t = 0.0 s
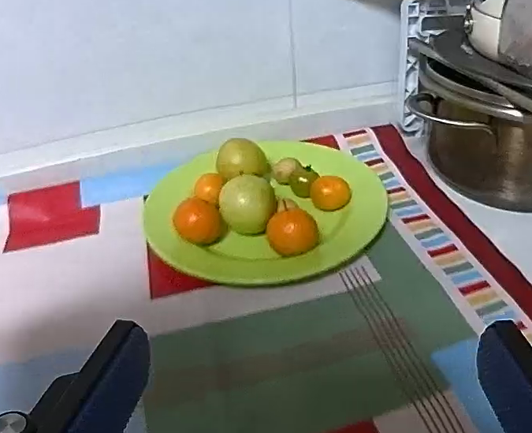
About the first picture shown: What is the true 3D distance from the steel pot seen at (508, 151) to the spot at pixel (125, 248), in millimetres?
Somewhere around 353 millimeters.
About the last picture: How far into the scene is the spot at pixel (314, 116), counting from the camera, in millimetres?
Around 535 millimeters.
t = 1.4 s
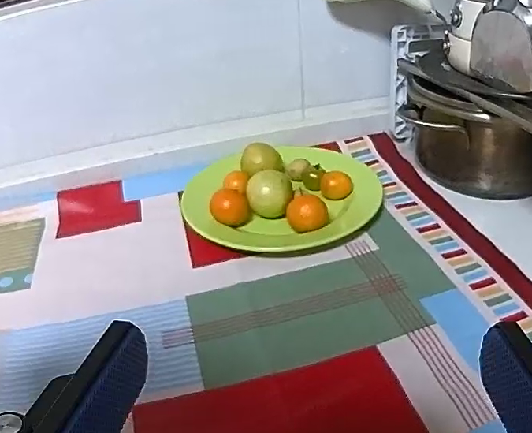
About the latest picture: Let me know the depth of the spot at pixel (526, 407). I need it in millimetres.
The camera is 82 millimeters from the spot at pixel (526, 407).
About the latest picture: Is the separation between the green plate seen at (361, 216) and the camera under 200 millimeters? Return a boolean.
false
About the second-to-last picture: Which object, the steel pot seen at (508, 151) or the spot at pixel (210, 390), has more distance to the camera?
I'd go with the steel pot seen at (508, 151).
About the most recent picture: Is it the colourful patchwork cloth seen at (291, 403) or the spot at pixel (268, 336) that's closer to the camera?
That would be the colourful patchwork cloth seen at (291, 403).
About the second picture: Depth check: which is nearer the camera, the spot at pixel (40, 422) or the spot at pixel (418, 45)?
The spot at pixel (40, 422), by the look of it.
